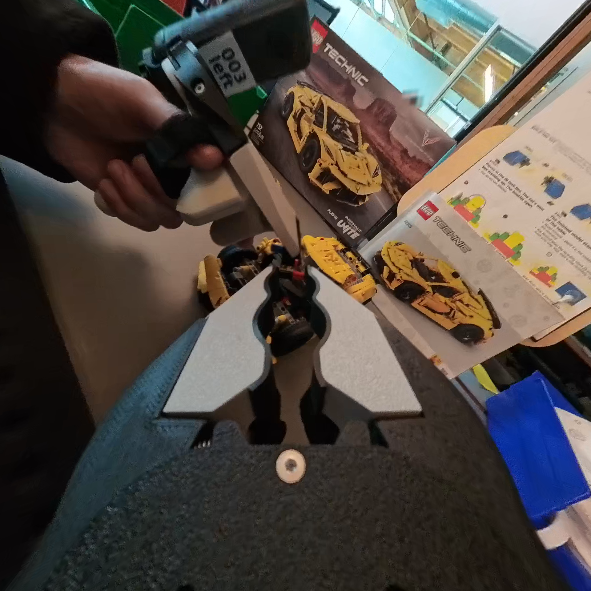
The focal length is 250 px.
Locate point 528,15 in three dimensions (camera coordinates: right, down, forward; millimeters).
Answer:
(2417, -2910, 2578)

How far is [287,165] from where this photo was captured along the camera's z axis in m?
0.592

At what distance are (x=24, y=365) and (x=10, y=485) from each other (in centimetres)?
5.2

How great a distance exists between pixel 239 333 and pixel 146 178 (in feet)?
0.482

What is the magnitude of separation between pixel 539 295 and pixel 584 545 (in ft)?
0.928

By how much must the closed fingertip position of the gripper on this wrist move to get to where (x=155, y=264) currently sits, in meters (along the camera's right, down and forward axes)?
(-0.128, -0.013, 0.076)

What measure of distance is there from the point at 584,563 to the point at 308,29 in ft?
1.770

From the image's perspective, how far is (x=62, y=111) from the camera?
161mm

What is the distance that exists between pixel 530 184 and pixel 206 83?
20.48 inches

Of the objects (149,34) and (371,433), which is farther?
(149,34)

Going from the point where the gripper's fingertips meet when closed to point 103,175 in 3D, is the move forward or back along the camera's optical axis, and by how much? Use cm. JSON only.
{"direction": "forward", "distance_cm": 3.0}

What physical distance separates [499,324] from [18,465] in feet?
1.684

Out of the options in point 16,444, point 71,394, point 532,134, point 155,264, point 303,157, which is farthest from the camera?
point 303,157

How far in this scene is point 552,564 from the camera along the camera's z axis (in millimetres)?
41

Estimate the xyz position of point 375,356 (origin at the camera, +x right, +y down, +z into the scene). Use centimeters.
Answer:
(2.6, 1.9, 7.9)

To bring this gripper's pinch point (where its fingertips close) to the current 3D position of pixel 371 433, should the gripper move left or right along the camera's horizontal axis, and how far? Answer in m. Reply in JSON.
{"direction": "right", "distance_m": 0.020}

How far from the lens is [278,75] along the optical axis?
197mm

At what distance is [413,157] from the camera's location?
475 mm

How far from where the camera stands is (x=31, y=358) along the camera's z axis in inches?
4.96

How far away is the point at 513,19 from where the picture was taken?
2.655m

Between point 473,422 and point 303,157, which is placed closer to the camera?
point 473,422

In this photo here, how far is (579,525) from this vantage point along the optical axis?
27.1cm

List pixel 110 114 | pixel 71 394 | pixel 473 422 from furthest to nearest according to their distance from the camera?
pixel 110 114 → pixel 71 394 → pixel 473 422

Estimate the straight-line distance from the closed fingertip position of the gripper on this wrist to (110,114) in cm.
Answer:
15.2

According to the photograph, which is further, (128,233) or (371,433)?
(128,233)

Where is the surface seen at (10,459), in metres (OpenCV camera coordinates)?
(-0.117, 0.068, 0.102)

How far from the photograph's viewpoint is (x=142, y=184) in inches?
6.79
